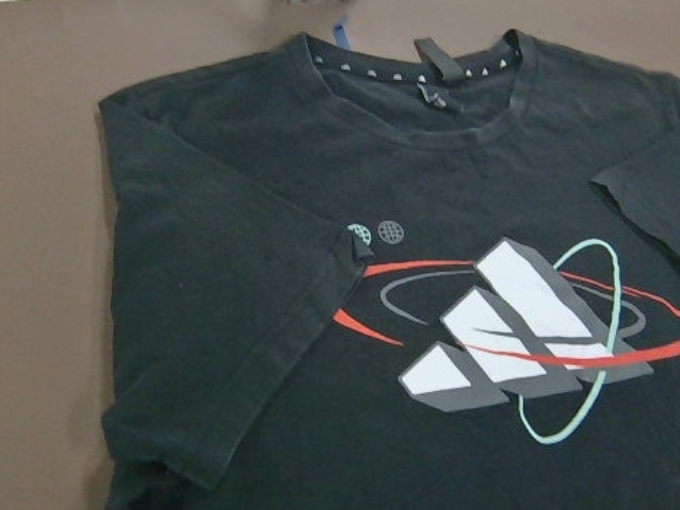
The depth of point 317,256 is 43 cm.
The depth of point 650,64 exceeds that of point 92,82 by 14 cm.
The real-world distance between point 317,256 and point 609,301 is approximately 20 cm.
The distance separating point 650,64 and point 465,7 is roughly 17 cm.
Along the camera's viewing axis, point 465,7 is 59 cm out.
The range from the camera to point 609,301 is 46 cm.
